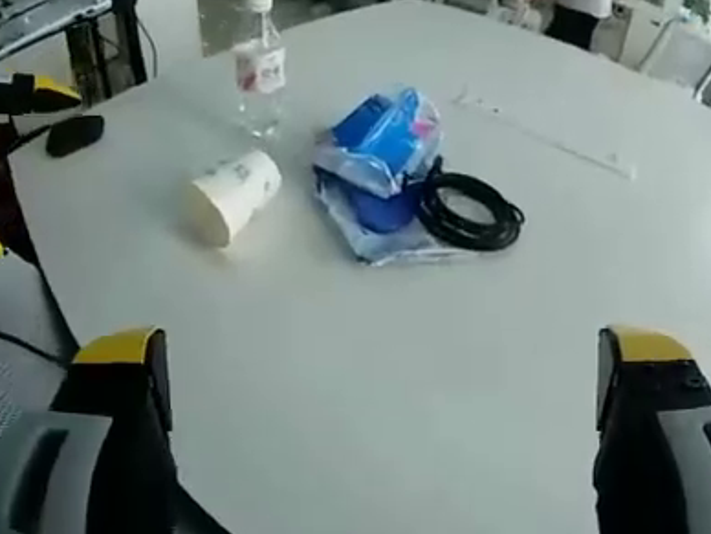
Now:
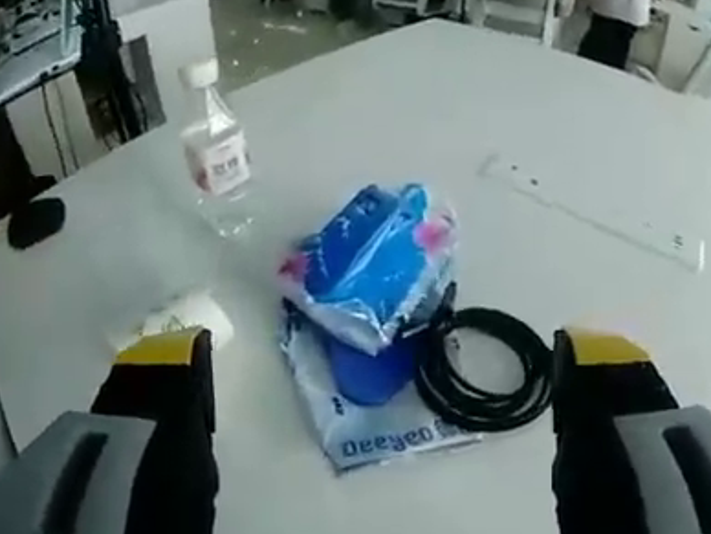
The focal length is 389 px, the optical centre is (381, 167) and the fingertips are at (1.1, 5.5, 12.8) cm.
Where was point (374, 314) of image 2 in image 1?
[387, 166]
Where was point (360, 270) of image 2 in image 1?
[374, 138]
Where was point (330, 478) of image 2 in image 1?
[360, 276]
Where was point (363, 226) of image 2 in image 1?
[371, 118]
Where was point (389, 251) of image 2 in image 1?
[393, 132]
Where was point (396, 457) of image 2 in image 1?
[410, 257]
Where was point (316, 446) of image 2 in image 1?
[347, 257]
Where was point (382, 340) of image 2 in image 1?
[392, 187]
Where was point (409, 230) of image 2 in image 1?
[406, 123]
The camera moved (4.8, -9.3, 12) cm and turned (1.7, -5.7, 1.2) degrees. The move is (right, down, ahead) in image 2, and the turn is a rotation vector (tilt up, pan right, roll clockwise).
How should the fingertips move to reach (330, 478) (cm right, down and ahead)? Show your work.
Same point in image 1: (360, 276)
Lens distortion: too large to triangulate
Estimated depth ≈ 18.7 cm
Right of the camera ≈ -3.2 cm
Down from the camera ≈ 19.7 cm
Offset = (right, down, depth) - fingertips = (-3.2, 19.7, 18.7) - (1.1, 5.5, 12.8) = (-4.3, 14.2, 5.9) cm
Between the fingers? no
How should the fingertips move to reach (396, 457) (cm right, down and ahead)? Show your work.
Same point in image 1: (410, 257)
Lens distortion: too large to triangulate
Estimated depth ≈ 20.0 cm
Right of the camera ≈ 1.0 cm
Down from the camera ≈ 18.8 cm
Offset = (right, down, depth) - fingertips = (1.0, 18.8, 20.0) - (1.1, 5.5, 12.8) = (-0.1, 13.3, 7.2) cm
Between the fingers? no
